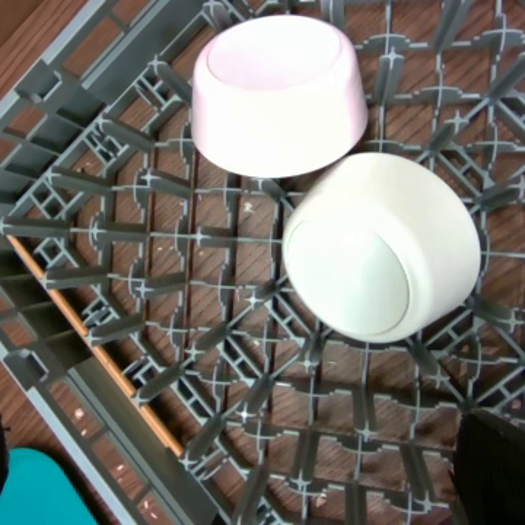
Not the length, the width: how wide is the white bowl at pixel column 381, row 241? No need to be exact.
about 11 cm
Of the two, the white bowl at pixel column 381, row 241 and the thin wooden stick at pixel column 153, row 422, which one is farther back?
the thin wooden stick
Estimate, in the real 3D scene, the distance from the dish rack at pixel column 244, row 417 to the pink bowl at pixel column 280, row 99. No need to be exact.
about 25 cm
